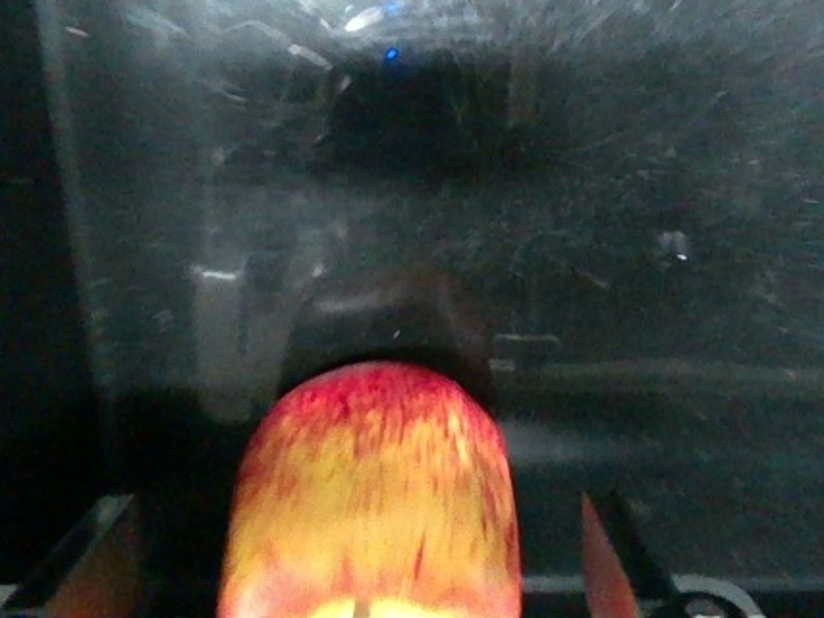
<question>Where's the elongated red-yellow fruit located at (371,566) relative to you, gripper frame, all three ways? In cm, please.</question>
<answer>0.2 centimetres to the right / 0.3 centimetres down / 1.8 centimetres back</answer>
